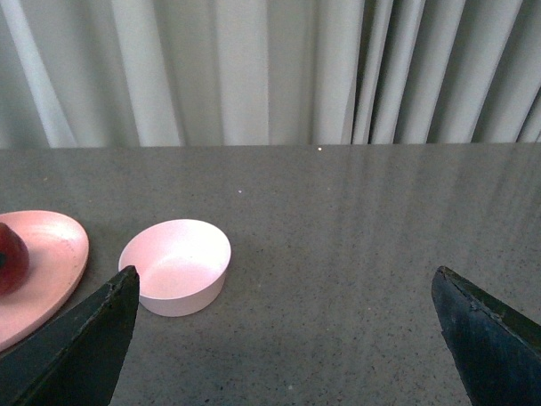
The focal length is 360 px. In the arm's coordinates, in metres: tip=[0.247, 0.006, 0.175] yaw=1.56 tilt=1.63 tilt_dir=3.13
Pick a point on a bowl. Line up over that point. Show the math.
Bowl: at (180, 256)
Going straight down, the gripper lands: below the image
Gap right in the image ≈ -0.112 m
Gap up in the image ≈ 0.288 m
Image right, in the arm's axes = (cos(yaw), sin(yaw)) = (cos(1.56), sin(1.56)) = (0.011, 1.000)
Image up, in the arm's axes = (-sin(yaw), cos(yaw)) = (-1.000, 0.011)
Move = gap right · image right + gap up · image up = -0.112 · (0.011, 1.000) + 0.288 · (-1.000, 0.011) = (-0.289, -0.109) m
Goal = tip + move = (0.247, 0.006) + (-0.289, -0.109) = (-0.042, -0.103) m
Length of the move = √((-0.289)² + (-0.109)²) = 0.309 m
Lined up to begin with (within 0.02 m)? 0.309 ≥ 0.02, so no
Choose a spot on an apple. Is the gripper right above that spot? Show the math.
Apple: at (0, 254)
Going straight down, the gripper lands: below the image
Gap right in the image ≈ -0.286 m
Gap up in the image ≈ 0.226 m
Image right, in the arm's axes = (cos(yaw), sin(yaw)) = (cos(1.56), sin(1.56)) = (0.011, 1.000)
Image up, in the arm's axes = (-sin(yaw), cos(yaw)) = (-1.000, 0.011)
Move = gap right · image right + gap up · image up = -0.286 · (0.011, 1.000) + 0.226 · (-1.000, 0.011) = (-0.229, -0.284) m
Goal = tip + move = (0.247, 0.006) + (-0.229, -0.284) = (0.018, -0.278) m
Length of the move = √((-0.229)² + (-0.284)²) = 0.365 m
Lined up (within 0.02 m)? 0.365 ≥ 0.02, so no
